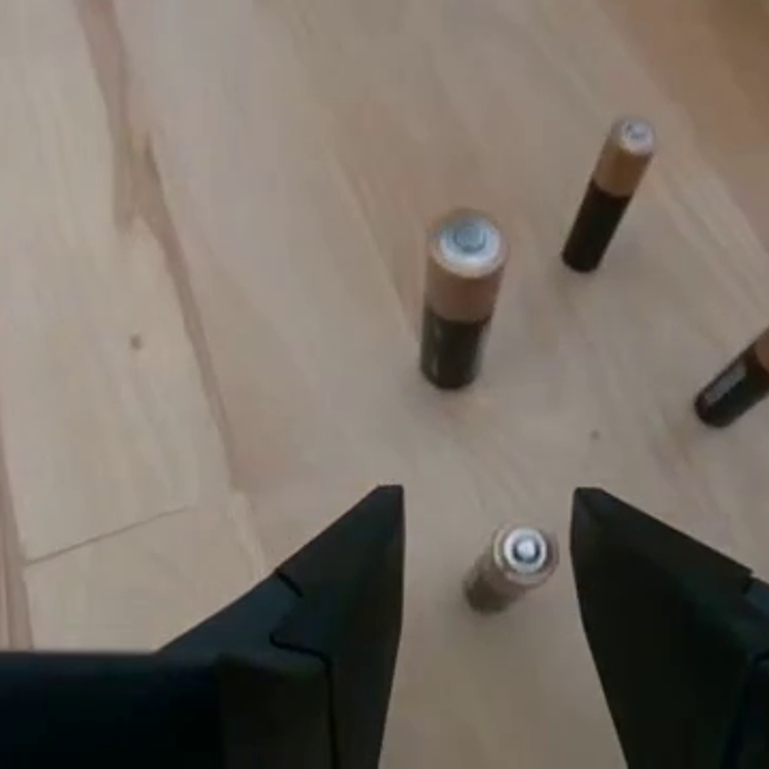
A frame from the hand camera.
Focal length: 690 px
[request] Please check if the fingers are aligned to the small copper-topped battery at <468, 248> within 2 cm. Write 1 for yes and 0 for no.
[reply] 0
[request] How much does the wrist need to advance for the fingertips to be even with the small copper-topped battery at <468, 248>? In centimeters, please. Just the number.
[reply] 2.0
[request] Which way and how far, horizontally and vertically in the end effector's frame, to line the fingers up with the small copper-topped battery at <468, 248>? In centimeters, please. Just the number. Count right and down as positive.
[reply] (-0.4, -3.7)
